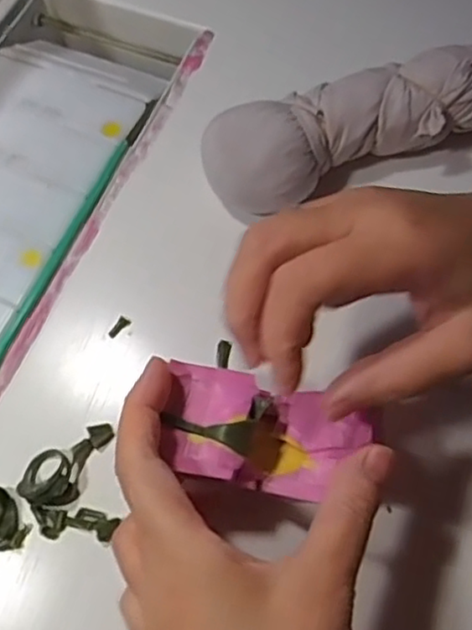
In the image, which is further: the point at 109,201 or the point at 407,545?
the point at 109,201

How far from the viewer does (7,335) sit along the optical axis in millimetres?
352

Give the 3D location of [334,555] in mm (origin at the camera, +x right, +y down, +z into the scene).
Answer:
(35, 84, 240)

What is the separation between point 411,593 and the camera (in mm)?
304

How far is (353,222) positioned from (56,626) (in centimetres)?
32.0

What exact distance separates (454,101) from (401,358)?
0.604 feet

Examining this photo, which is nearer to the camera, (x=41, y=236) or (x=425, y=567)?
(x=425, y=567)

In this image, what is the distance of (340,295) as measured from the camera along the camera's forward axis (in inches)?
8.62

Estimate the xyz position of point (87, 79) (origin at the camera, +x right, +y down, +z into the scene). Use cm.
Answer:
(-9.7, -15.5, 41.2)

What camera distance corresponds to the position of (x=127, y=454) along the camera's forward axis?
26.1 cm

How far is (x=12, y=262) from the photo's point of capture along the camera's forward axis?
0.362m

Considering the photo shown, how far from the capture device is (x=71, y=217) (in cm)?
37.3

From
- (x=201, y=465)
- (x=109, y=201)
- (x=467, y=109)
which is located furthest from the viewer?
(x=109, y=201)

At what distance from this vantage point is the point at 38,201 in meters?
0.375

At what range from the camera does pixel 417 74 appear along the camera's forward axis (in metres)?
0.348

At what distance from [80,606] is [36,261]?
21.4 centimetres

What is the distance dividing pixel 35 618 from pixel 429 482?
0.815ft

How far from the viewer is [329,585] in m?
0.235

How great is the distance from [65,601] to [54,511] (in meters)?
0.128

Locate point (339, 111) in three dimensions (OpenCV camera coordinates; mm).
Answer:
(57, -113, 342)

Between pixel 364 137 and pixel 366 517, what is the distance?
0.670ft

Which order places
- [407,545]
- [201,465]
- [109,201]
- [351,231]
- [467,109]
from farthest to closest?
[109,201]
[467,109]
[407,545]
[201,465]
[351,231]

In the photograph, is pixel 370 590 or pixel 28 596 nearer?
pixel 370 590
